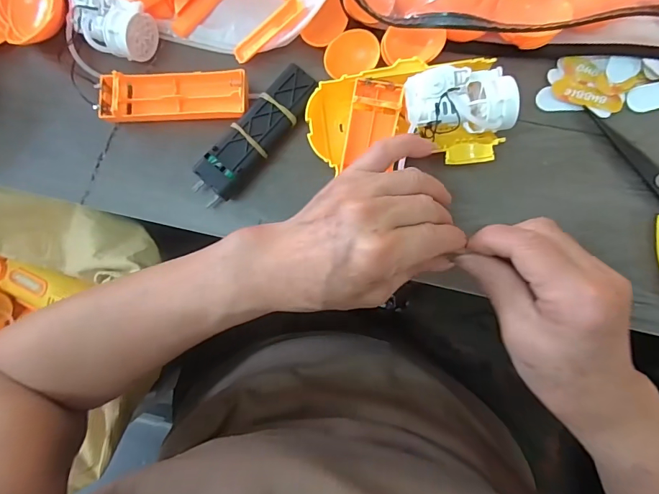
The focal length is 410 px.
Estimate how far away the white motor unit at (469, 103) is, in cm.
28.5
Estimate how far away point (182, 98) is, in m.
0.299
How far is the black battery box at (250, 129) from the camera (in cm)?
30.1
